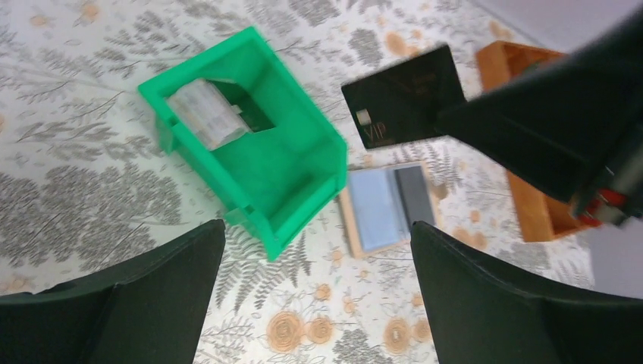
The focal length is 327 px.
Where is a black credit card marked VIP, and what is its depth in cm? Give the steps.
Position in the image: (402, 94)
Edge pixels: (393, 64), (423, 139)
Size in the image = √((423 - 393)² + (139 - 64)²) = 81 px
Real size ≈ 5.0 cm
Distance from the camera = focal length × real size / size in the image = 327 × 5.0 / 81 = 20.2 cm
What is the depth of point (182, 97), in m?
0.263
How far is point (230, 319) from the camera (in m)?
0.310
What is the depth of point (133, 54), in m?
0.315
